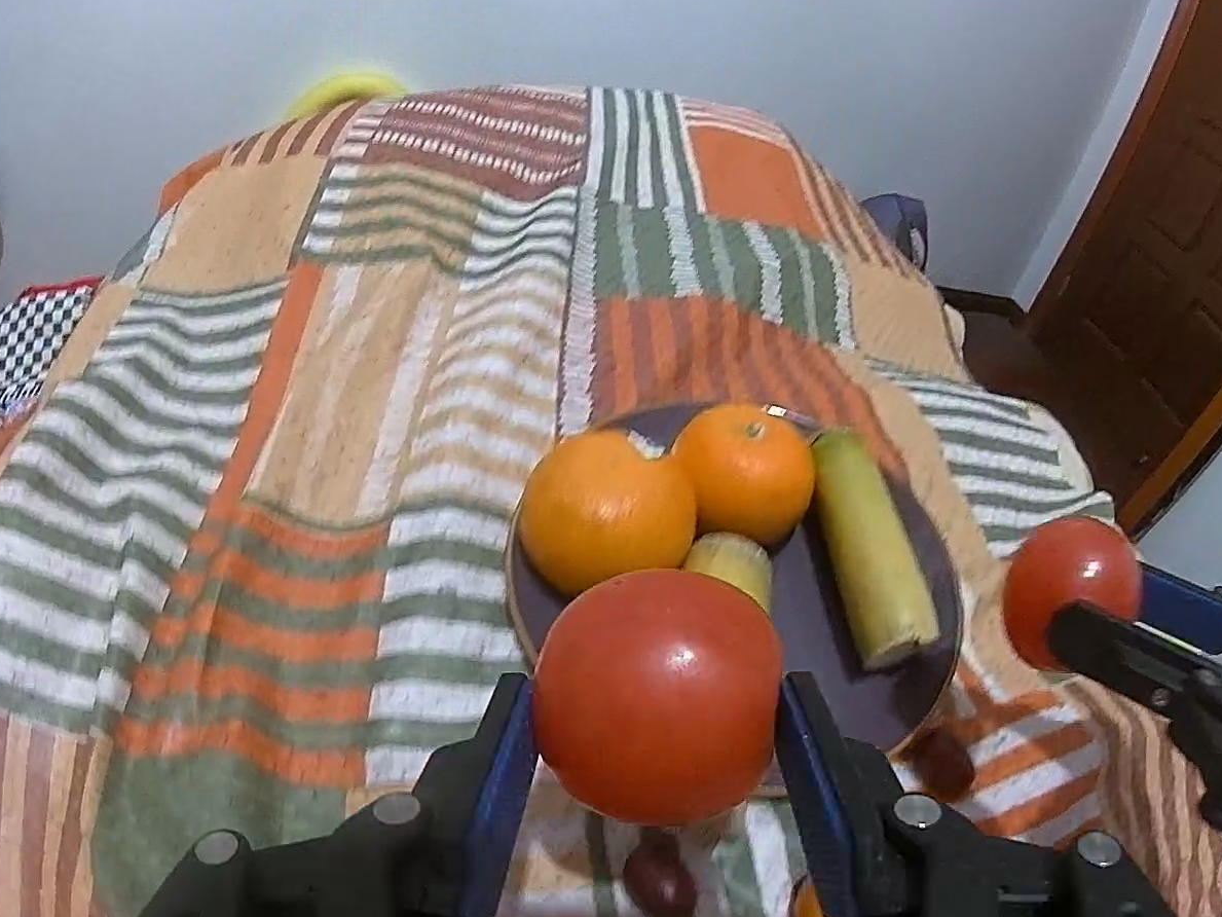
Looking at the gripper camera image, is the red tomato at (656, 680) narrower than 8 centimetres?
A) Yes
B) No
Answer: A
in this photo, which way does the dark plate at (878, 707) have to slide to end up at the large orange at (604, 512): right or left?
A) left
B) right
Answer: A
Keeping the red tomato at (656, 680) where it is, which way must the dark plate at (878, 707) be moved to reach it, right or left?
A) left
B) right
Answer: A
When the red tomato at (656, 680) is moved to the large orange at (604, 512), is the motion up or down in the image?
A) up
B) down
Answer: A
